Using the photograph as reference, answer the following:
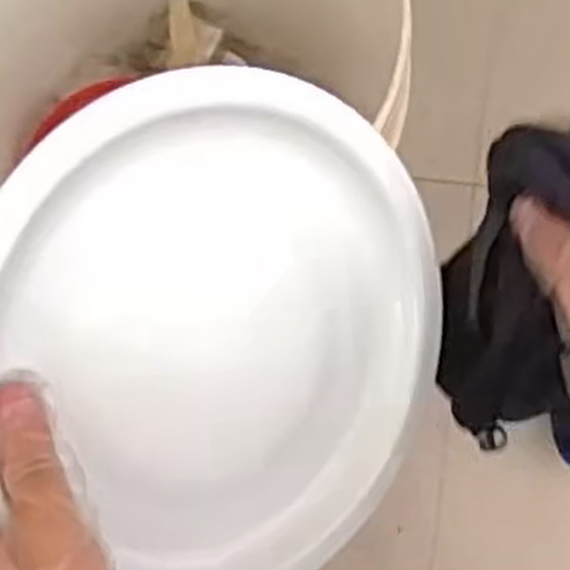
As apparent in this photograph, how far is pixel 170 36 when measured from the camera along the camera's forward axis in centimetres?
86.3

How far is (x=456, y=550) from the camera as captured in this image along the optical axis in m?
0.877

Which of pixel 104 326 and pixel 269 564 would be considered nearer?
pixel 104 326

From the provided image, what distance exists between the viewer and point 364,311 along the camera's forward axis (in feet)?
1.123

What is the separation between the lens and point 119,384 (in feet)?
0.991

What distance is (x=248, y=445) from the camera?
333 mm

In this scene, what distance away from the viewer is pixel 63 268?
0.280 meters

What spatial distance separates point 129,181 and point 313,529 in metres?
0.141

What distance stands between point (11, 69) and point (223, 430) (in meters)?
0.540

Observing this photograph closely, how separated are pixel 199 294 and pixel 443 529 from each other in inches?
24.97

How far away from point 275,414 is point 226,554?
0.166 feet

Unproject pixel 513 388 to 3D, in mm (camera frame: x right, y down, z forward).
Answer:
(81, 37, 345)

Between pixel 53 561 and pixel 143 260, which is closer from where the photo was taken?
pixel 53 561

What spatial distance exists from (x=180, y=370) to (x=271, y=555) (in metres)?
0.076

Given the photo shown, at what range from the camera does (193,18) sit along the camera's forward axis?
0.871 metres

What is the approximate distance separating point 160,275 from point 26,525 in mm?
86

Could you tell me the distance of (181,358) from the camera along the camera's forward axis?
12.41 inches

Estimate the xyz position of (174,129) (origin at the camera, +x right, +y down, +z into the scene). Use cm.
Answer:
(-3.2, -4.5, 29.1)

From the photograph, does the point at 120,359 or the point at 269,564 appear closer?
the point at 120,359

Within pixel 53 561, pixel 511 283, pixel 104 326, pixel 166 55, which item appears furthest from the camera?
pixel 166 55

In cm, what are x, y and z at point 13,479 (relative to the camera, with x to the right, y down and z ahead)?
(-7.5, 5.4, 27.1)

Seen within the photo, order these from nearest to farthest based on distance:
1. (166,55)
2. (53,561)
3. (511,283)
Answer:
1. (53,561)
2. (511,283)
3. (166,55)

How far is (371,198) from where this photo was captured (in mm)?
329
